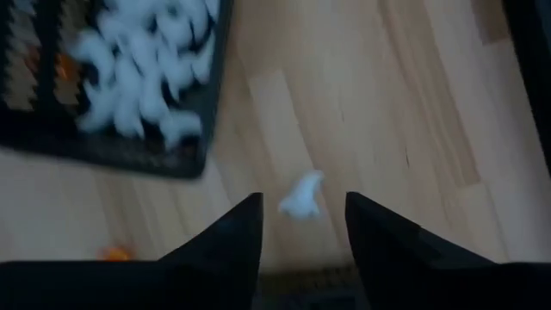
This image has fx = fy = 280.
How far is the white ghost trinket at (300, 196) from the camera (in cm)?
18.0
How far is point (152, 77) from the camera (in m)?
0.165
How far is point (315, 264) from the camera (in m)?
0.178
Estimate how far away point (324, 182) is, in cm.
17.5
